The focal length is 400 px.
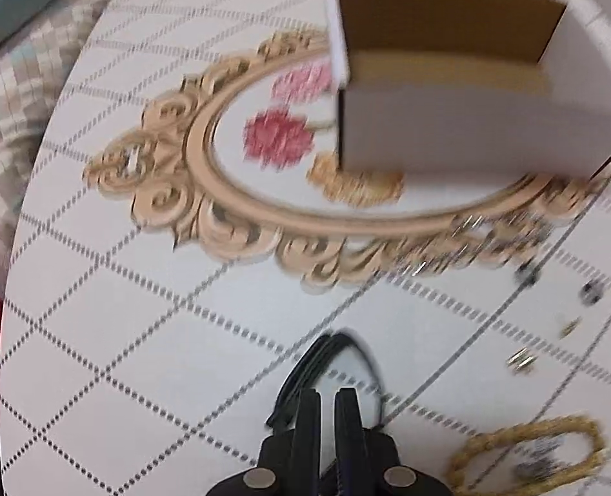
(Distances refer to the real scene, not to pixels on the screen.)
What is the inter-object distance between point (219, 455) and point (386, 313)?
110 mm

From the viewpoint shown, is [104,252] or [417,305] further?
[104,252]

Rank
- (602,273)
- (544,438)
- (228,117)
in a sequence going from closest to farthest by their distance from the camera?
(544,438), (602,273), (228,117)

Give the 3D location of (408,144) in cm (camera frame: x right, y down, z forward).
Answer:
(5.4, -5.6, 20.2)

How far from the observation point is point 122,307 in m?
0.203

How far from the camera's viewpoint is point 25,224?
23.2 cm

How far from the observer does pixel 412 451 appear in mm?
166

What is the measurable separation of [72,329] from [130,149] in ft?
0.404

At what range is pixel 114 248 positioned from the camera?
0.716ft

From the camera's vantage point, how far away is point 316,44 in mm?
274

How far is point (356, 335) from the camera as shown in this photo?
190mm

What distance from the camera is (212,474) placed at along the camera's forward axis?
16.7 centimetres

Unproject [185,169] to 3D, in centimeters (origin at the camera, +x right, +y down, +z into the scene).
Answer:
(-7.4, -5.0, 23.5)

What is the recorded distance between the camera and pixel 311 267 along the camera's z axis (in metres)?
0.205

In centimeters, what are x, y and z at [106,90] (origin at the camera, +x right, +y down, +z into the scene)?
(-16.1, -13.2, 27.5)

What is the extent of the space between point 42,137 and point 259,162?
0.803 feet

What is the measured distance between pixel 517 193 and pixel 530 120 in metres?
0.055

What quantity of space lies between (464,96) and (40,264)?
26.4 cm

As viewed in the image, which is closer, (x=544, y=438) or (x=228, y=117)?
(x=544, y=438)

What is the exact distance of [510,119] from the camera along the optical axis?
17.5 cm

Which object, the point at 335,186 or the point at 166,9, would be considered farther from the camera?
the point at 166,9

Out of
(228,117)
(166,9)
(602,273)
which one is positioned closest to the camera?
(602,273)

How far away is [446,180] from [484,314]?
0.267 feet
